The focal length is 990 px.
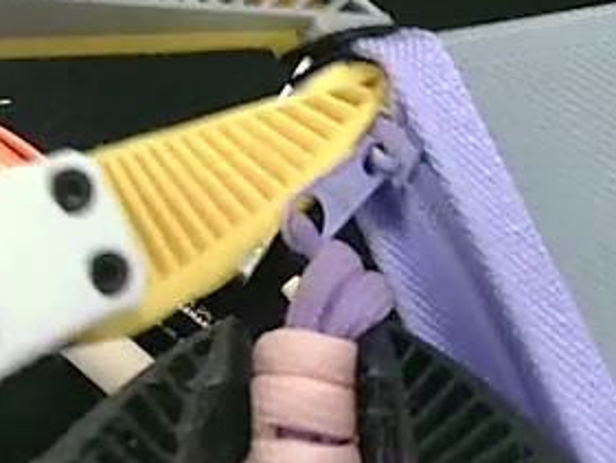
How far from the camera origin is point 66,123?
252 mm

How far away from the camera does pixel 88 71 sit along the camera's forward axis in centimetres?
25.6

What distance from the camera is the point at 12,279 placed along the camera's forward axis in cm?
10.5

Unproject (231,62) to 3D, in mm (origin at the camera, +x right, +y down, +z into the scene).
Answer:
(-20, -44, 258)

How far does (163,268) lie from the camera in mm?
118

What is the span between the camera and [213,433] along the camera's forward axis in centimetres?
11.2

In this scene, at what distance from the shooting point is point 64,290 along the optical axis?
10.8 centimetres

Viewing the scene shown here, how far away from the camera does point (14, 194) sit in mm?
108

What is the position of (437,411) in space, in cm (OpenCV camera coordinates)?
(1.4, 2.0, 11.0)

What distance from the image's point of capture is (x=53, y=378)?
0.788 feet

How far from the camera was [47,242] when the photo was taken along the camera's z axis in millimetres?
108
